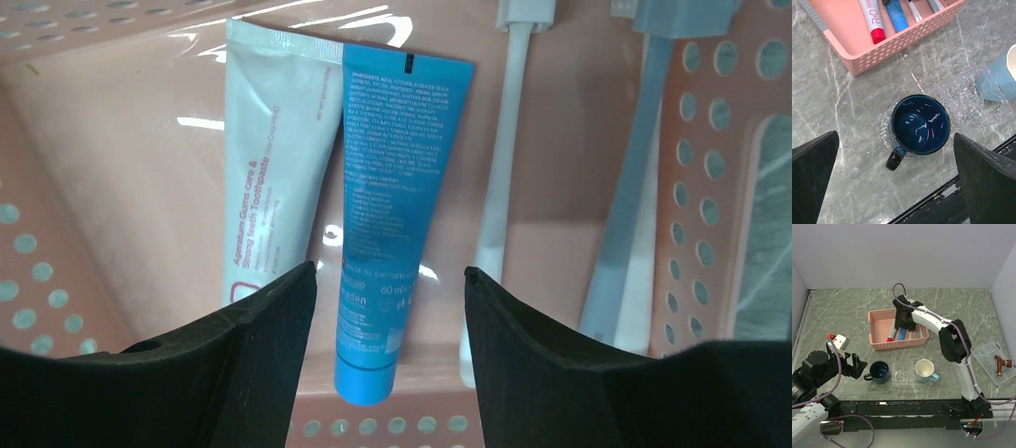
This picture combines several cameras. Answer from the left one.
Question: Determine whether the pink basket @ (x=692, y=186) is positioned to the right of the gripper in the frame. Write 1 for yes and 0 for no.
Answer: 1

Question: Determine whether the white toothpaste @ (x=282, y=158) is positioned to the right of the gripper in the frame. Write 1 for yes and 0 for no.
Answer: 0

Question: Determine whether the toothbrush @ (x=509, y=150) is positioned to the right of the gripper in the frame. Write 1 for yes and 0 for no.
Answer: 1

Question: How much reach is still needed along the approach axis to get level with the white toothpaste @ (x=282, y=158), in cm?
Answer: 4 centimeters.

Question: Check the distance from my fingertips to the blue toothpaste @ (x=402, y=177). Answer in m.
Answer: 0.04 meters.

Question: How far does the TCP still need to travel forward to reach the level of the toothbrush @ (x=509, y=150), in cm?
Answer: 4 centimeters.

